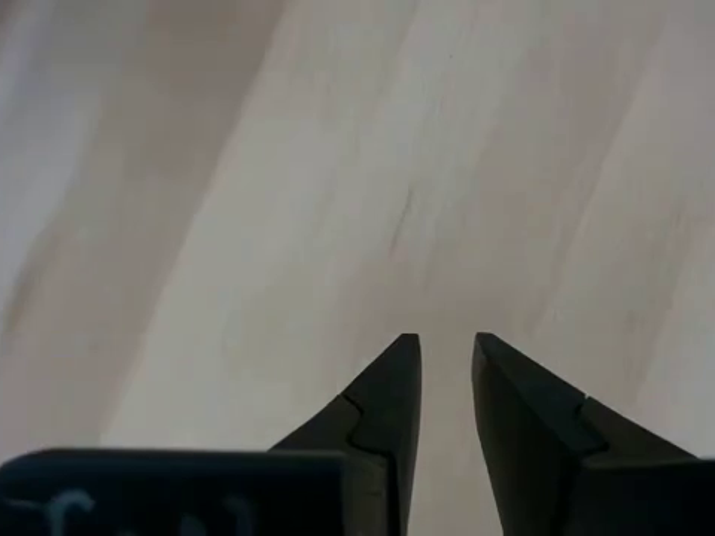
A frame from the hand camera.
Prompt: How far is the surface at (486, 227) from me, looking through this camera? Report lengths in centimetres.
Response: 19.1 centimetres

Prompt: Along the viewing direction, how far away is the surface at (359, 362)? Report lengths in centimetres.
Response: 19.1 centimetres

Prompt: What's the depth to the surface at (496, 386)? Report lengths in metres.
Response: 0.076 metres

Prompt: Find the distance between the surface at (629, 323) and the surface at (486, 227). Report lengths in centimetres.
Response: 7.1 centimetres

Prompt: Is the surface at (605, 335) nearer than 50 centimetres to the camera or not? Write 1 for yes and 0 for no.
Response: 1

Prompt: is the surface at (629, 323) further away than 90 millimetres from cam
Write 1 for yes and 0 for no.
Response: 1

